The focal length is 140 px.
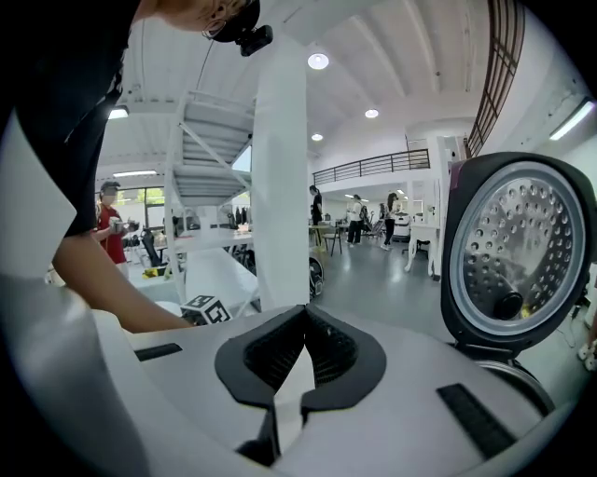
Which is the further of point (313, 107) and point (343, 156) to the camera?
point (343, 156)

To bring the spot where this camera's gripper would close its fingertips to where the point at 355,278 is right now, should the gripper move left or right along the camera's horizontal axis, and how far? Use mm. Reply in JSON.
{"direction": "right", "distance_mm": 758}

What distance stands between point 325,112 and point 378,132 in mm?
2258

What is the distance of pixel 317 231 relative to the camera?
2776mm

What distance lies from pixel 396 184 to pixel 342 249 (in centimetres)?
355.0

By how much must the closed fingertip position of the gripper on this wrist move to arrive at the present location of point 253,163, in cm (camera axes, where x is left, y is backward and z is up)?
(29.1, -61.5, 47.7)

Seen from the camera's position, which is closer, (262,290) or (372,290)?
(262,290)

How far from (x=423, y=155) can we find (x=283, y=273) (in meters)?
6.050

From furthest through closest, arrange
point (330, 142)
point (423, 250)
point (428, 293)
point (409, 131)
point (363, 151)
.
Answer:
point (330, 142)
point (363, 151)
point (409, 131)
point (423, 250)
point (428, 293)

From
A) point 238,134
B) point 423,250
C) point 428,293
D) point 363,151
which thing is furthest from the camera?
point 363,151

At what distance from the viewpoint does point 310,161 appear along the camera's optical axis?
6965mm

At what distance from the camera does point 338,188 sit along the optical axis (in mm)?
6351

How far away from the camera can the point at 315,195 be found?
10.773 feet

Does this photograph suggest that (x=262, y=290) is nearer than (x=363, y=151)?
Yes

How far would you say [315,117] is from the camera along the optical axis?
15.308ft

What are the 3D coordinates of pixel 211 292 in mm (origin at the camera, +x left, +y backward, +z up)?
(728, -927, -423)

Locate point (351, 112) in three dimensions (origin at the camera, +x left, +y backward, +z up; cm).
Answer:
(-178.6, -425.9, 491.0)

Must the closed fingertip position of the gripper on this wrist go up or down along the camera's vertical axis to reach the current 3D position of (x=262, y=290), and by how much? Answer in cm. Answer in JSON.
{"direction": "down", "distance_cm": 26.3}

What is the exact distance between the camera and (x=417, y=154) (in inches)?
153.75

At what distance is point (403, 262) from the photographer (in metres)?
2.409

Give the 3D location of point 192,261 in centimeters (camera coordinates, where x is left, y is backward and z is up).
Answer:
(149.6, -155.6, -31.7)

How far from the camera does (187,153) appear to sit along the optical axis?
98.7 centimetres

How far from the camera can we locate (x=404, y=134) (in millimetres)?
3928

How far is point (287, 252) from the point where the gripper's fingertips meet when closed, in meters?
0.634

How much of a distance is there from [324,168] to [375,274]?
609.2cm

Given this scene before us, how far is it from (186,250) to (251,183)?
516mm

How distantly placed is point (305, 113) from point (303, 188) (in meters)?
0.495
